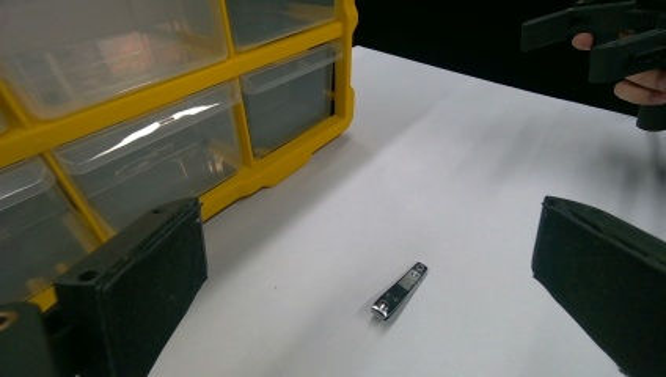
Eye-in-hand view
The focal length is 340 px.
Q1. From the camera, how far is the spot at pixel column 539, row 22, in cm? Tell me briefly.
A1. Around 29.4 cm.

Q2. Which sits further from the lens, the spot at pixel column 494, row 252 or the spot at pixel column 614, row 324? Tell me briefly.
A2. That's the spot at pixel column 494, row 252.

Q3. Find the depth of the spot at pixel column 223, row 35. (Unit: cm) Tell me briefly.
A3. 22.3 cm.

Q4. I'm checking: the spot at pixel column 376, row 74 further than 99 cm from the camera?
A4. No.

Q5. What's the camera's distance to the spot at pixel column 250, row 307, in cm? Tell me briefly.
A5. Close to 22.3 cm.

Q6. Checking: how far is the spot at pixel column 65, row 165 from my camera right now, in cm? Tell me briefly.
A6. Estimated at 17.6 cm.

